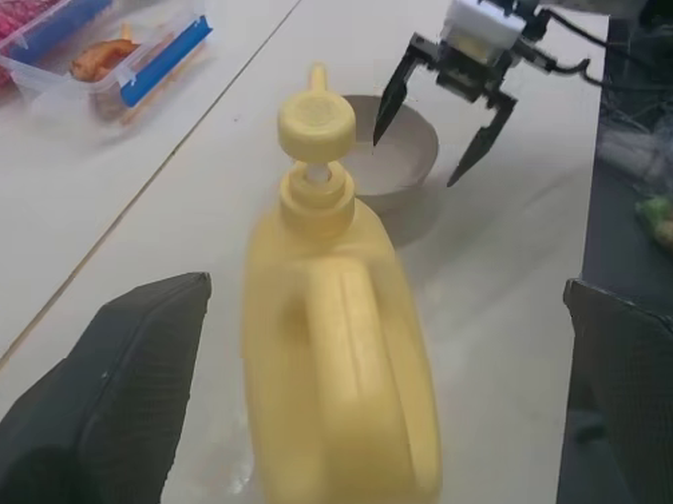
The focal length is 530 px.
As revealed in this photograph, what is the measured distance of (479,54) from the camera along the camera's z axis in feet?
1.15

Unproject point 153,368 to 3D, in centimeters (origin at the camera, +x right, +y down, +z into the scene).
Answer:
(-2.5, 1.6, 7.3)

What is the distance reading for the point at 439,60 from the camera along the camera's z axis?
1.192 feet

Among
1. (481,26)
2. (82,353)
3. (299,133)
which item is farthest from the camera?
(481,26)

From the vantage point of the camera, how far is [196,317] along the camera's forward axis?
9.3cm

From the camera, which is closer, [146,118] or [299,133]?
[299,133]

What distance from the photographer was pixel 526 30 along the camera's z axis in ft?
1.13

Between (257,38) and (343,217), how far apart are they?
0.49 metres

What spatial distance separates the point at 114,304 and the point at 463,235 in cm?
38.6

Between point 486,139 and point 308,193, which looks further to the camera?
point 486,139

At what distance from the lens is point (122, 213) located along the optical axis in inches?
17.38

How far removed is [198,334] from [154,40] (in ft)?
1.60

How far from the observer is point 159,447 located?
75 mm

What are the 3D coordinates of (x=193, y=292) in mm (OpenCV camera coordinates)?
(-25, 7, 94)

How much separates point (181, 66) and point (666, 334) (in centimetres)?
58.3

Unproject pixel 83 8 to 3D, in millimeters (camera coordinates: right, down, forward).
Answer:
(-262, -253, 549)

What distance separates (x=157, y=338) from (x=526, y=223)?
42.0 cm

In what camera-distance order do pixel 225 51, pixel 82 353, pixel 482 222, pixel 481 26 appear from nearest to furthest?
pixel 82 353
pixel 481 26
pixel 482 222
pixel 225 51

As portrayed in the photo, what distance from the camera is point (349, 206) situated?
7.55 inches

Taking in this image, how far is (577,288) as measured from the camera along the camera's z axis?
0.322 feet

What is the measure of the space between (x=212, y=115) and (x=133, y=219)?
0.14 meters

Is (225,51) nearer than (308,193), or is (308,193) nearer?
(308,193)

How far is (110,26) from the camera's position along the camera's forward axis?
1.890 ft
